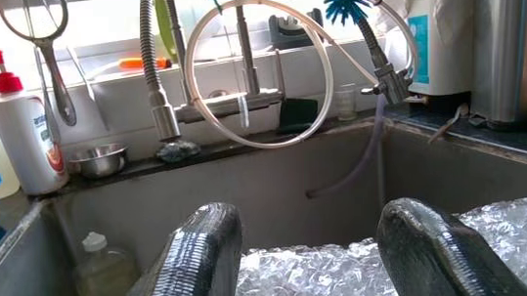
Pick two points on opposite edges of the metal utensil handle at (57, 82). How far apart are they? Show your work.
Real size ≈ 11.9 cm
Edge pixels: (45, 41), (71, 125)
Size in the image = √((71 - 45)² + (125 - 41)²) = 88 px
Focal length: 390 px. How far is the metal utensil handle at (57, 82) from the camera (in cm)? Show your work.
Depth = focal length · real size / size in the image = 390 · 11.9 / 88 = 52.7 cm
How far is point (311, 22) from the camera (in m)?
0.59
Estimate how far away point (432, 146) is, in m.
0.55
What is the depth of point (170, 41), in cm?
57.8
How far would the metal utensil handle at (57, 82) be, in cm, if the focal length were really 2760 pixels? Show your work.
Depth = focal length · real size / size in the image = 2760 · 11.9 / 88 = 373.2 cm
